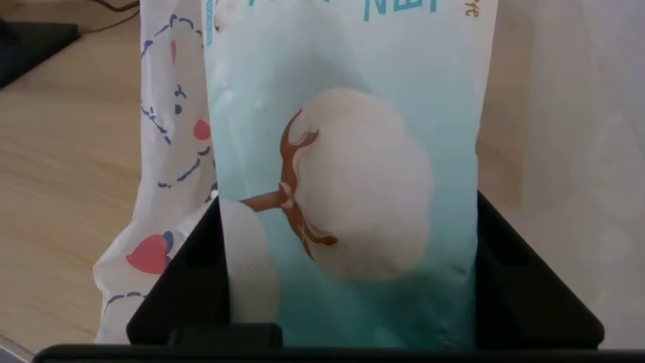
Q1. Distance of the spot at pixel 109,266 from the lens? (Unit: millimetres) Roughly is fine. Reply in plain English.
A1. From the lens, the spot at pixel 109,266 is about 139mm away.

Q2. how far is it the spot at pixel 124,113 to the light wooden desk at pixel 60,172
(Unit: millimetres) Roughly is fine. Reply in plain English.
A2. Going straight from the spot at pixel 124,113 to the light wooden desk at pixel 60,172 covers 74mm.

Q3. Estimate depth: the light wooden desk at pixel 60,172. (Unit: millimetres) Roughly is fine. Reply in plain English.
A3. The light wooden desk at pixel 60,172 has a depth from the camera of 266mm.

